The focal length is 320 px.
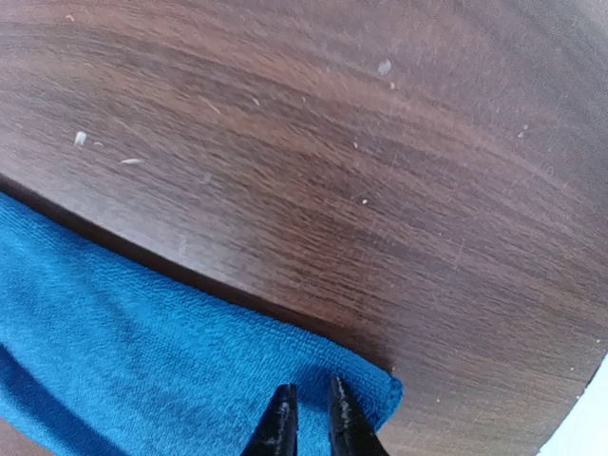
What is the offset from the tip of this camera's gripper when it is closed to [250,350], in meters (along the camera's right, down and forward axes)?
(-0.020, -0.016, 0.002)

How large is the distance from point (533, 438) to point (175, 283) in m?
0.182

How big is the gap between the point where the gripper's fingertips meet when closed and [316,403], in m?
0.004

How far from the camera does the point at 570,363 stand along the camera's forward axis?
0.105 m

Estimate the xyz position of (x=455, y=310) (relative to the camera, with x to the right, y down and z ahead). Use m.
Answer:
(0.049, 0.028, 0.098)

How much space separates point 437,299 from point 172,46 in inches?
4.59

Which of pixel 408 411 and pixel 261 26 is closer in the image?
pixel 261 26

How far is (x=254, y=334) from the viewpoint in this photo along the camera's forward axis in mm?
93

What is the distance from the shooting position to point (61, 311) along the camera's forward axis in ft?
0.307

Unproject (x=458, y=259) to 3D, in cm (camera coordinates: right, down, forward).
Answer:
(4.8, 1.1, 9.5)

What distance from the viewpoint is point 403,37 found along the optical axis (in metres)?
0.084

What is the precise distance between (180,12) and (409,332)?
12.7 centimetres

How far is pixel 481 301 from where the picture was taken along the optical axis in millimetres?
98

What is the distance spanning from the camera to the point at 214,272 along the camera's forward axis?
94 millimetres

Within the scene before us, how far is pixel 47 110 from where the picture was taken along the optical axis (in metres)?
0.084

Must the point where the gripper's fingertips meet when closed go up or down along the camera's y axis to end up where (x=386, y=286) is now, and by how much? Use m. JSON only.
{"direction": "up", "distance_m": 0.036}

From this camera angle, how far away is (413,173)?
3.57 inches

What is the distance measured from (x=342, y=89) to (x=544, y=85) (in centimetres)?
7.6

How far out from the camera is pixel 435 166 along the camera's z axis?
9.0cm

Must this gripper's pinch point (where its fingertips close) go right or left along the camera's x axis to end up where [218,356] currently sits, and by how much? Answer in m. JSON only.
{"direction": "left", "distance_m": 0.030}

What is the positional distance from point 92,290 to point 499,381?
156 millimetres

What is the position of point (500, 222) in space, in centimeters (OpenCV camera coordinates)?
(6.3, -0.1, 9.4)

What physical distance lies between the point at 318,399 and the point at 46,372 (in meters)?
0.119
